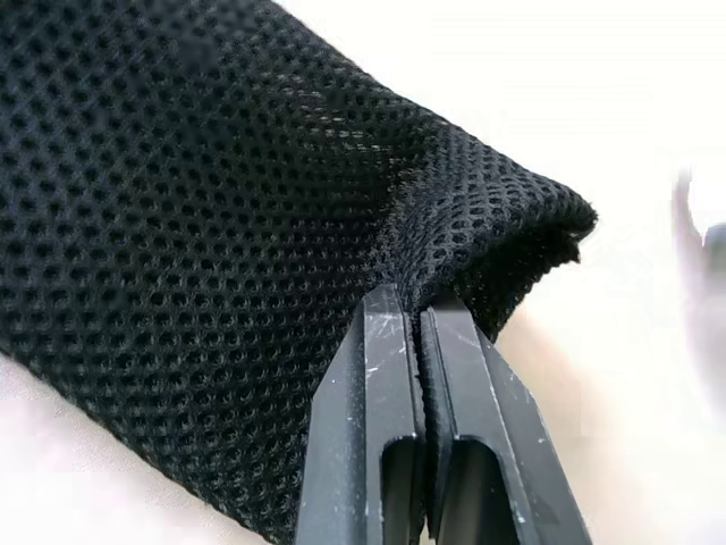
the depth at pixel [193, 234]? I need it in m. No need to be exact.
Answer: roughly 0.10 m
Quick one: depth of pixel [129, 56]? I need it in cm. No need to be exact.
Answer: roughly 9 cm
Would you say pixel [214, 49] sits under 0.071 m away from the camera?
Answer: no
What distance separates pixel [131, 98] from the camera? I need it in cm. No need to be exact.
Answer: roughly 9 cm
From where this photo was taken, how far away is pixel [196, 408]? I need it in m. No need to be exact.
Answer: roughly 0.09 m
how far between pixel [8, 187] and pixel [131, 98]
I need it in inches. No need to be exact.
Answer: roughly 1 in
